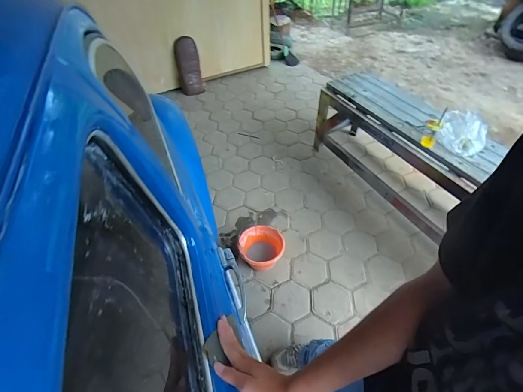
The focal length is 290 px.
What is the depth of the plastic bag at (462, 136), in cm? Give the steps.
Opposite edges: (437, 133), (487, 133)
Real size ~ 24.0 cm
Apparent size = 487 - 437 = 50 px
Distance = focal length * real size / apparent size = 290 * 24.0 / 50 = 139.2 cm
